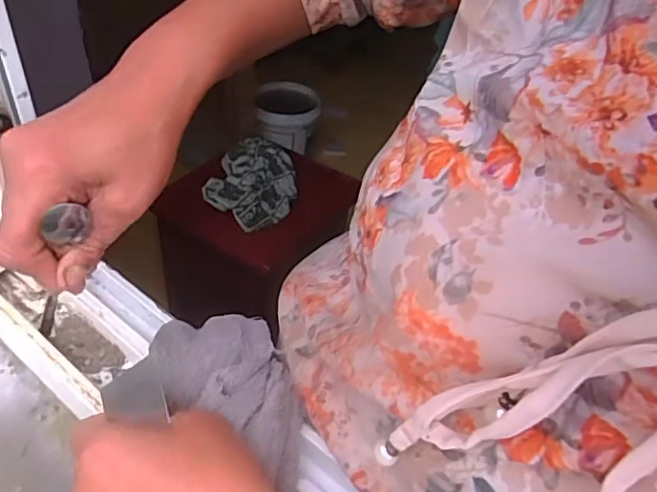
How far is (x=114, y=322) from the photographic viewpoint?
382mm

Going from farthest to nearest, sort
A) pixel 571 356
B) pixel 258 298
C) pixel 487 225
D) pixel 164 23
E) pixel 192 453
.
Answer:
pixel 258 298 > pixel 164 23 > pixel 192 453 > pixel 487 225 > pixel 571 356

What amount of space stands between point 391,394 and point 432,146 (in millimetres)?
104

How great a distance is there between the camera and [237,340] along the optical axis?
0.353 meters

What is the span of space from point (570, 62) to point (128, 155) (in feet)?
0.663

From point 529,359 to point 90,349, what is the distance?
295 millimetres

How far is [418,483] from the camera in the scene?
9.27 inches

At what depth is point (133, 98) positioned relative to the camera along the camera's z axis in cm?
30.0

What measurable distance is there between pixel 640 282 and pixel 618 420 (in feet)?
0.141

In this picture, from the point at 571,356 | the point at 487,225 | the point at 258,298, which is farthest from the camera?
the point at 258,298

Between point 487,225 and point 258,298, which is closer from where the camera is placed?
point 487,225

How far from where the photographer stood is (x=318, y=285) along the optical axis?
1.241 feet

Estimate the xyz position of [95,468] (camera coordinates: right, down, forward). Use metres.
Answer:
(-0.101, 0.096, 0.246)

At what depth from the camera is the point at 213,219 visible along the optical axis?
1183mm

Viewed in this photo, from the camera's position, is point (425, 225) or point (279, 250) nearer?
point (425, 225)

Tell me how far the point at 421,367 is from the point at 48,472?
26.0 cm

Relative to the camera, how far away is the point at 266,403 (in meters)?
0.314

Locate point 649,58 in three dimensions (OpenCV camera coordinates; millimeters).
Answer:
(99, -58, 182)

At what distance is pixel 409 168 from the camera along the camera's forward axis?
25.0cm

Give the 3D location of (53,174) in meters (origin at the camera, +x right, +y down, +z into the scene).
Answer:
(-0.128, -0.034, 0.265)

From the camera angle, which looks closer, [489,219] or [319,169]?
[489,219]

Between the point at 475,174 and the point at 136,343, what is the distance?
0.842 feet

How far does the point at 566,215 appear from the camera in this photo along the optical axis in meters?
0.198
